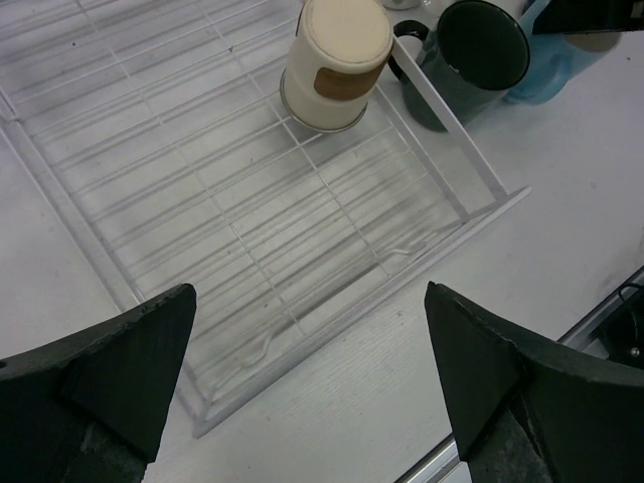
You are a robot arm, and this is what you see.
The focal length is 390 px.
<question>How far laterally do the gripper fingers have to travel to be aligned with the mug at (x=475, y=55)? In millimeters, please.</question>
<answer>That's 153 millimeters right.</answer>
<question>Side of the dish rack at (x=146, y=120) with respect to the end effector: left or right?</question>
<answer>Left, no doubt.</answer>
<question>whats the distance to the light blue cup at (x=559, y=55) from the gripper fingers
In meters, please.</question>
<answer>Something like 0.348 meters.</answer>
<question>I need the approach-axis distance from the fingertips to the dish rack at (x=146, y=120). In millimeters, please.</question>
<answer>Approximately 234 millimeters.</answer>
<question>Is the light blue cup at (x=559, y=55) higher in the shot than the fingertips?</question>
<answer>Yes.</answer>
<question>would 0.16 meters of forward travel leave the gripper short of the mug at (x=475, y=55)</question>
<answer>Yes.</answer>
